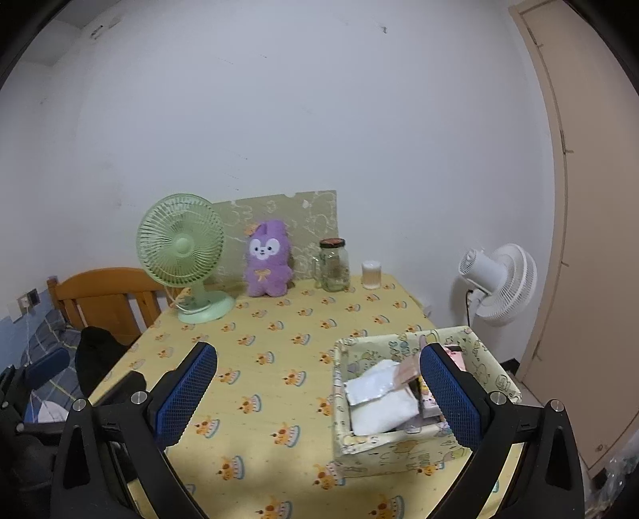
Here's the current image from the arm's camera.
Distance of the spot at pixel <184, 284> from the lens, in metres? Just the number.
0.521
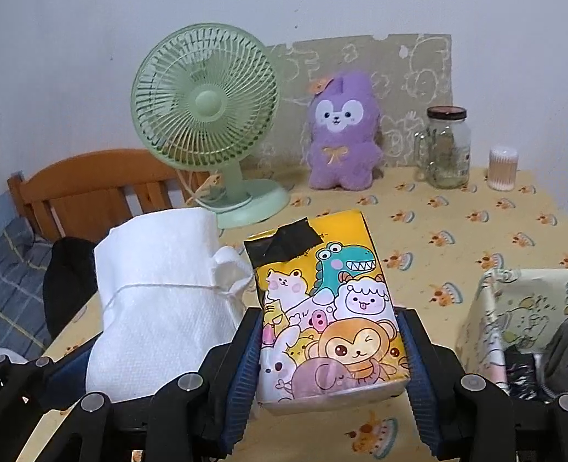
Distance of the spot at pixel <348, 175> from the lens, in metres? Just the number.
0.591
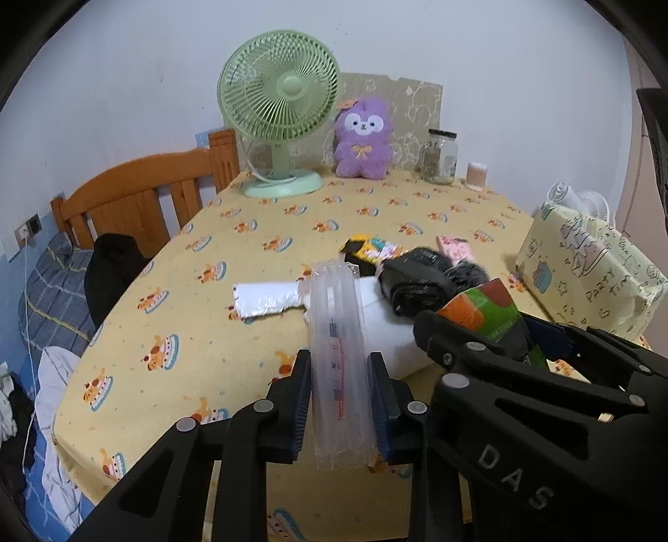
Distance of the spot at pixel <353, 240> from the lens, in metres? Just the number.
0.265
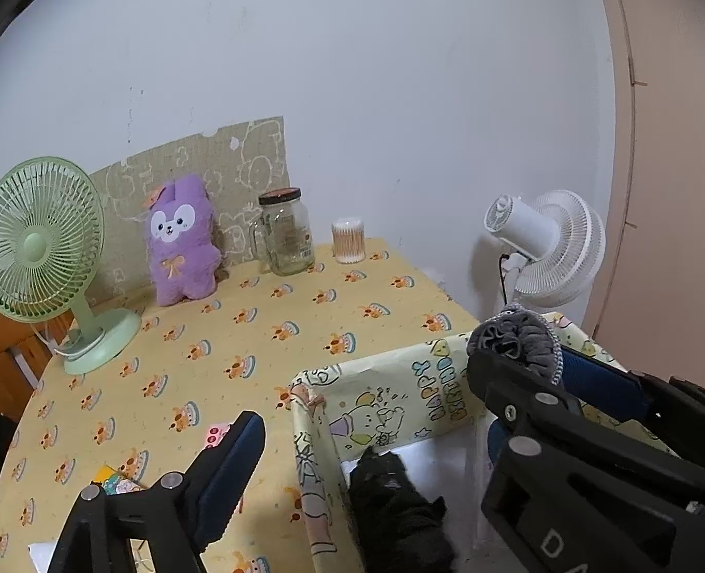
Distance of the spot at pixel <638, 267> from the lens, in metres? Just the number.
0.759
